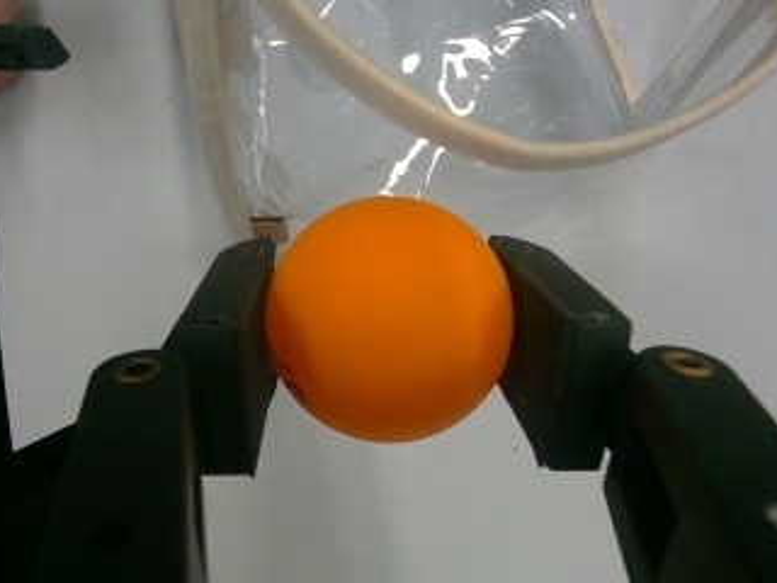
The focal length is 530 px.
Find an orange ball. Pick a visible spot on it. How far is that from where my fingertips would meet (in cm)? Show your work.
Where the fingertips would meet: at (385, 322), depth ~ 11.2 cm
Orange ball: at (389, 302), depth ~ 8.4 cm
Ahead = object depth - fingertip depth = 8.4 - 11.2 = -2.8 cm
Right of the fingertips ~ -0.2 cm
Down from the fingertips ~ -0.5 cm
Distance = sqrt(ahead**2 + right**2 + down**2) = sqrt((-2.8)**2 + (-0.2)**2 + (-0.5)**2) = 2.9 cm
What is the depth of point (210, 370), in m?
0.077
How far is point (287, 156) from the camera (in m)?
0.322
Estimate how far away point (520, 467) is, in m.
0.284
